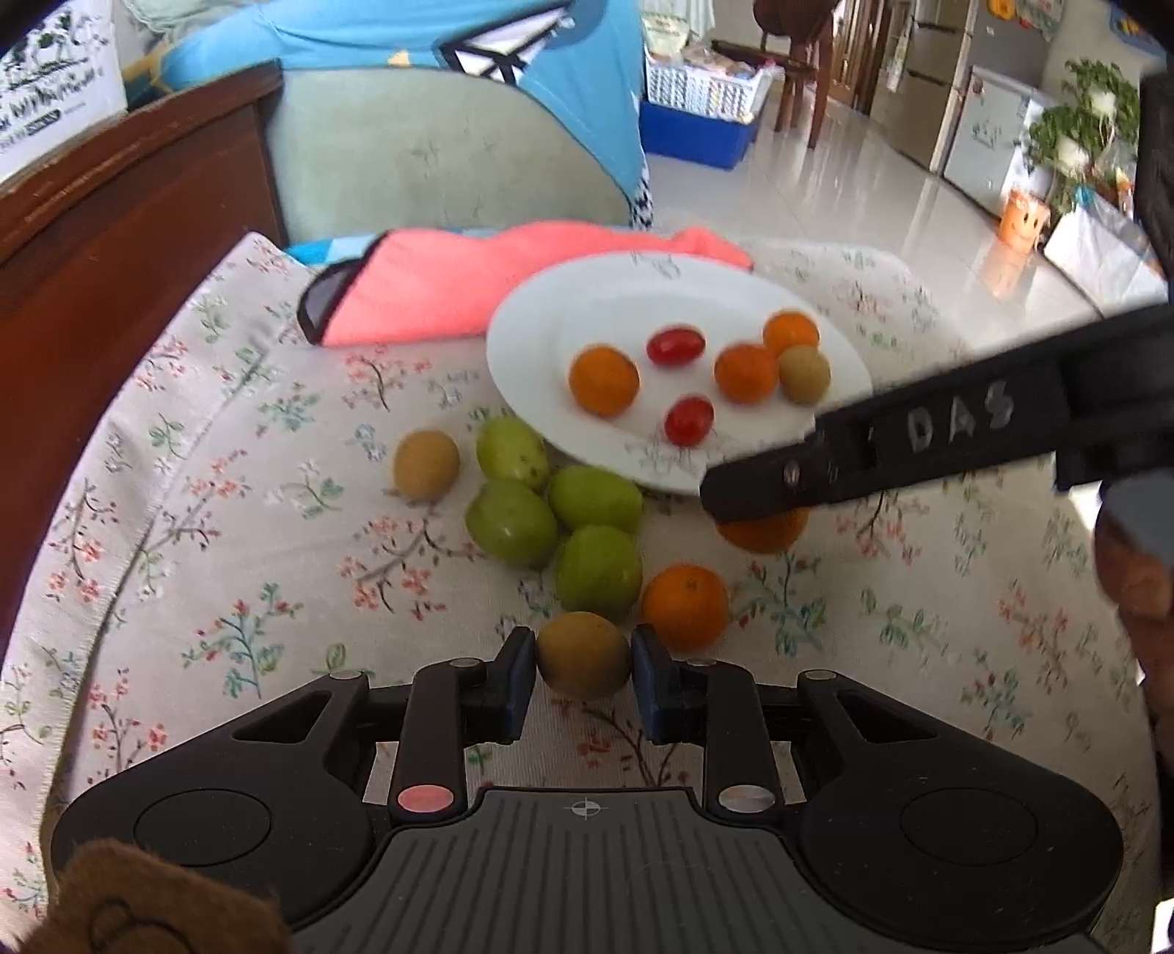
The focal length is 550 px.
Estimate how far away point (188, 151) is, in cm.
23.3
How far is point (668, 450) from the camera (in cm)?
22.8
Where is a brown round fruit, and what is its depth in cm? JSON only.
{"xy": [805, 372], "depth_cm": 25.2}
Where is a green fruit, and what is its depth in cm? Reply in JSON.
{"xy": [585, 494], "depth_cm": 20.0}
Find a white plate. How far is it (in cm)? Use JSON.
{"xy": [617, 299], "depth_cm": 31.2}
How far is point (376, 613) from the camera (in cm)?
18.9
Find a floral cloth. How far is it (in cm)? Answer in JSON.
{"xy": [230, 551], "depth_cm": 20.0}
